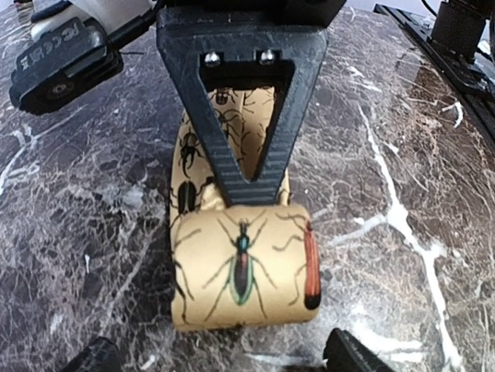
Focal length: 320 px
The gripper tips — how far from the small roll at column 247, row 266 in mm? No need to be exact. 35 mm.
